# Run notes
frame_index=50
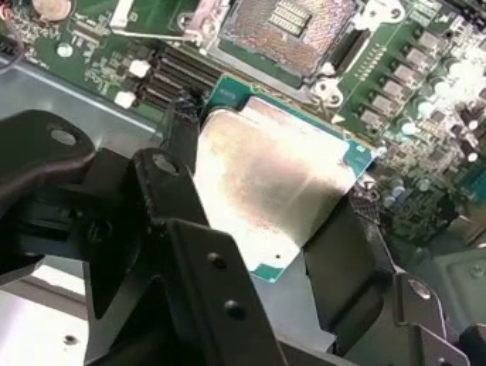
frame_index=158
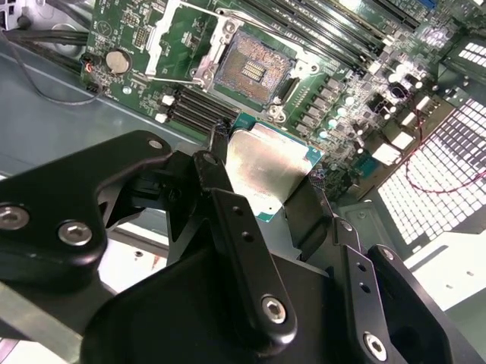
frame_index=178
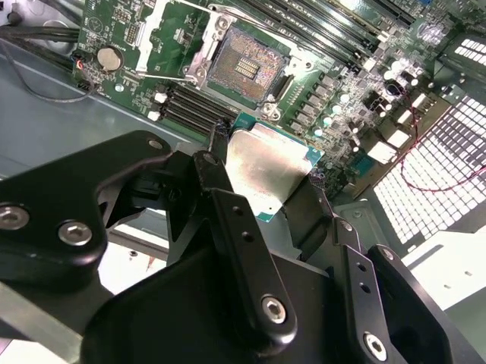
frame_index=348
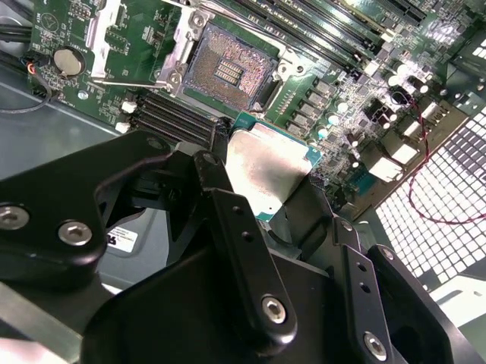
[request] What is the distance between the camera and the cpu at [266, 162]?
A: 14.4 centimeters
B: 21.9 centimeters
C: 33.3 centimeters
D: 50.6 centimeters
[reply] A
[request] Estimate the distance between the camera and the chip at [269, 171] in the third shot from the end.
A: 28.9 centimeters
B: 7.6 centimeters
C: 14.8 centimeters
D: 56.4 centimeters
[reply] C
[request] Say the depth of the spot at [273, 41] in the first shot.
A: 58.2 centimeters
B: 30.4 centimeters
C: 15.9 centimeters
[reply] B
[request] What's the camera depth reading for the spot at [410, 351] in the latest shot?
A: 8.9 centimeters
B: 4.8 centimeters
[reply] A
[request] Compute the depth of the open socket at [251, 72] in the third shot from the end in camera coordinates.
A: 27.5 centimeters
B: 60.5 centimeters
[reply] A
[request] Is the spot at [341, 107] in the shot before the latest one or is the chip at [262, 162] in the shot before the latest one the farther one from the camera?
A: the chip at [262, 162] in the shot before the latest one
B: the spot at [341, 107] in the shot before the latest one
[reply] B
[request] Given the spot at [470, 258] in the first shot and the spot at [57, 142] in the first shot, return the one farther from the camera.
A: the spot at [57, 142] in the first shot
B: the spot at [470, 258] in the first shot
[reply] B
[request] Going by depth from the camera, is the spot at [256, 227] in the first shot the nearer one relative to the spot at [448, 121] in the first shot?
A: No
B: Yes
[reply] B
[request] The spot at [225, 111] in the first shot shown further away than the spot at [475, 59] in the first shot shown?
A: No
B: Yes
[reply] A
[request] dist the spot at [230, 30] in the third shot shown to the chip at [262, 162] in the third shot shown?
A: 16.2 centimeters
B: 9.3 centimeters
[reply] A
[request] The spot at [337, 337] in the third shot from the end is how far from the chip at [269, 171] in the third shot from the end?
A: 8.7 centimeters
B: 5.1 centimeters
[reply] A
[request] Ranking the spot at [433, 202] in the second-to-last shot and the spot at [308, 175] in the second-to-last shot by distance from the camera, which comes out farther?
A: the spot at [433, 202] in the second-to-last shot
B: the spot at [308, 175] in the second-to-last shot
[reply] A
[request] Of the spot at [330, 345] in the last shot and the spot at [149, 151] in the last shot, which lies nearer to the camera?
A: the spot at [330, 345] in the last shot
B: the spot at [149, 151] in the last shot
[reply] A
